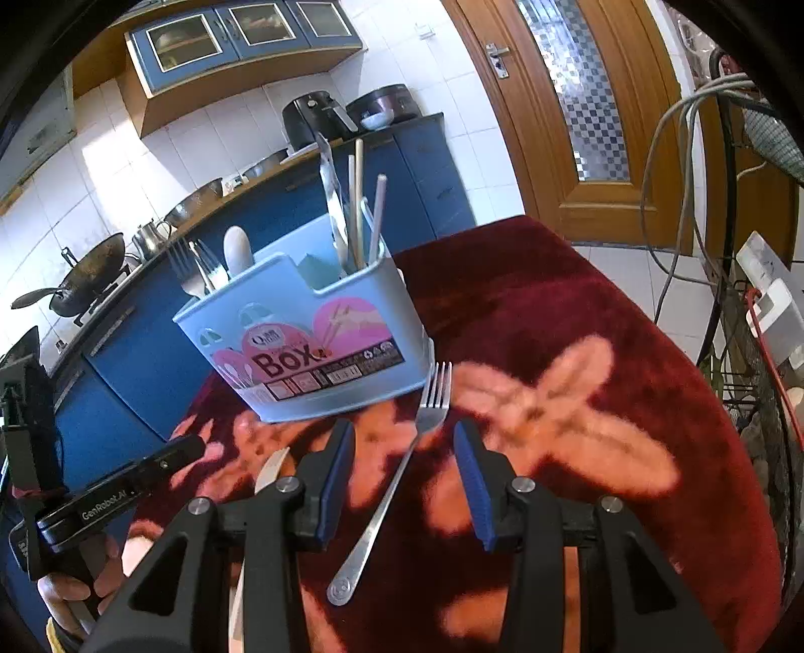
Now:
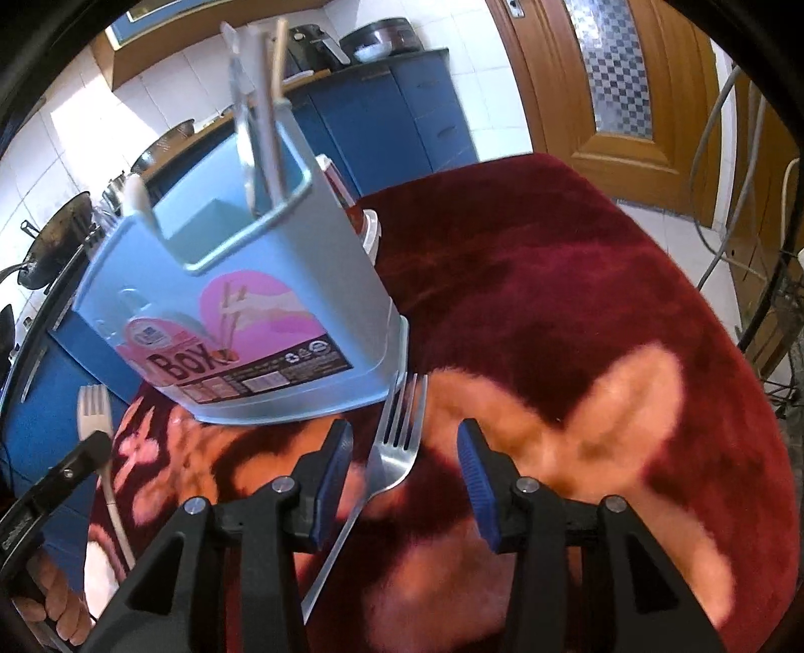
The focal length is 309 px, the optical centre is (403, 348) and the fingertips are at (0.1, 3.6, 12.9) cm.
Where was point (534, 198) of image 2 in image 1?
[517, 254]
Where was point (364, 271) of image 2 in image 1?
[410, 305]
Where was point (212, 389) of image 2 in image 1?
[298, 383]
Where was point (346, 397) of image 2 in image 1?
[396, 385]
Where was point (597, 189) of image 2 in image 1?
[563, 241]
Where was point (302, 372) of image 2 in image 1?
[372, 366]
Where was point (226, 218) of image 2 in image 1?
[316, 266]
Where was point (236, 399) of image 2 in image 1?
[315, 391]
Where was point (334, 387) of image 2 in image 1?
[389, 378]
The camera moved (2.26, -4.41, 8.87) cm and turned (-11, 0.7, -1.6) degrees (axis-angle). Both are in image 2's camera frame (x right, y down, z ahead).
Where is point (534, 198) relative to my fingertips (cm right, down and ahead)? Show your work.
Same point in image 1: (517, 254)
Lens distortion: too large to triangulate
Depth ≈ 22.9 cm
Right of the camera ≈ 11.5 cm
Down from the camera ≈ -13.1 cm
From the fingertips = (right, down, depth) − fingertips = (11.5, -13.1, 22.9) − (0.1, 3.6, 12.9) = (11.4, -16.7, 10.0) cm
Between the fingers? no
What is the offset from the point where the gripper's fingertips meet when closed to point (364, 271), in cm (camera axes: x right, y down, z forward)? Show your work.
Same point in image 1: (410, 305)
Lens distortion: small
Corrected for the turn = (410, 305) rotated by (11, -0.7, 1.6) degrees = (409, 242)
Shift in x = 409 − 364 = 45 px
Pixels from centre = 409 − 403 = 6 px
Depth = (focal length × move right − pixels from centre × move ahead) ÷ shift = (309 × 2.26 − 6 × 8.87) ÷ 45 = (698.34 − 53.22) ÷ 45 = 645.12 ÷ 45 = 14.3 cm
Right of the camera ≈ -1.9 cm
Down from the camera ≈ -3.7 cm
From the fingertips = (right, down, depth) − fingertips = (-1.9, -3.7, 14.3) − (0.1, 3.6, 12.9) = (-2.0, -7.3, 1.4) cm
Between the fingers? no
